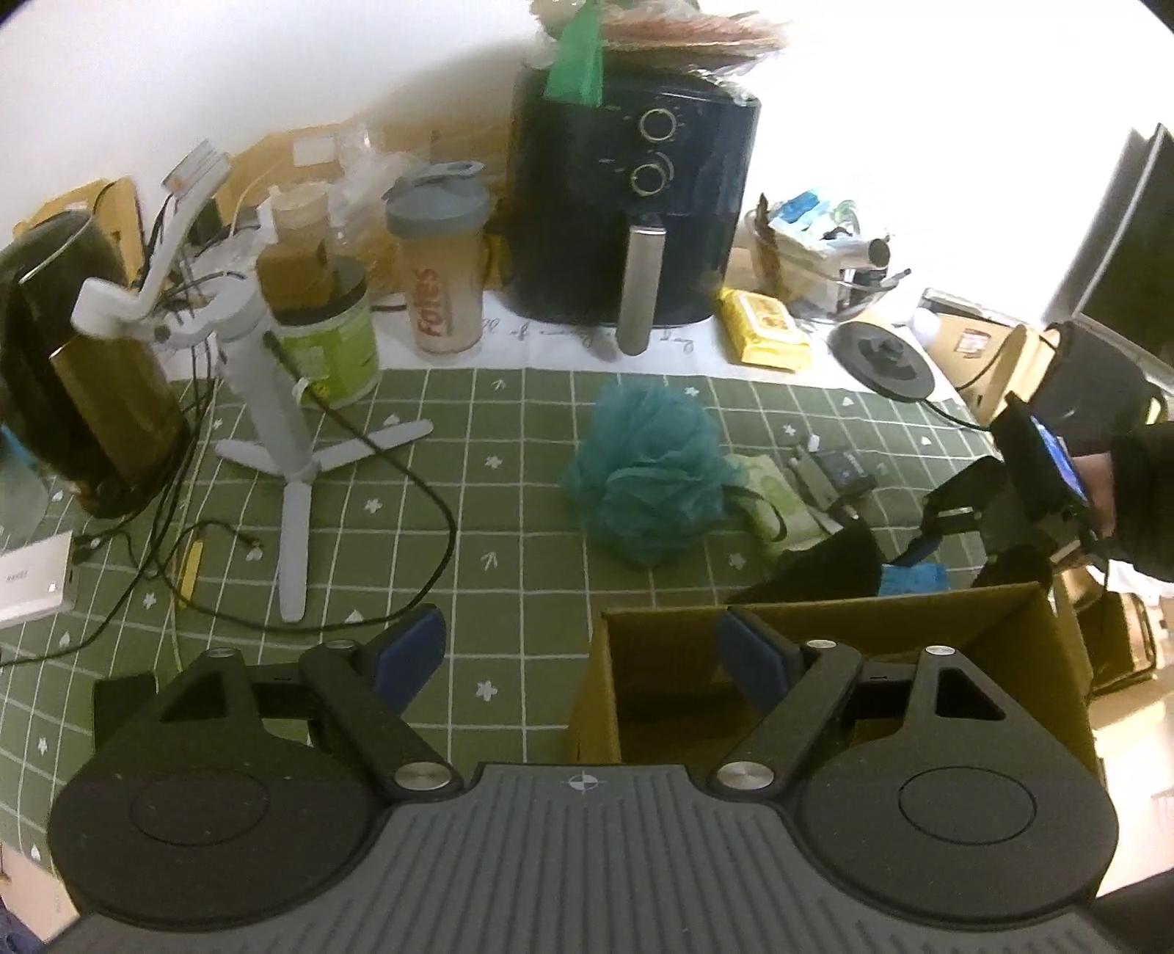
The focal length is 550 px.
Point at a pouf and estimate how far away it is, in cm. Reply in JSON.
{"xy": [646, 478], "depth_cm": 36.4}
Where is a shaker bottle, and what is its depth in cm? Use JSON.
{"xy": [441, 272], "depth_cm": 44.2}
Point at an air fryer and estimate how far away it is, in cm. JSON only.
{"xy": [632, 199], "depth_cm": 45.3}
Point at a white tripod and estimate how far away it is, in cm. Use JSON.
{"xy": [272, 412], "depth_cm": 33.0}
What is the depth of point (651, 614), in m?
0.205
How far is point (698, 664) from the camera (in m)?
0.241
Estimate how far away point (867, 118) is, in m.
0.650
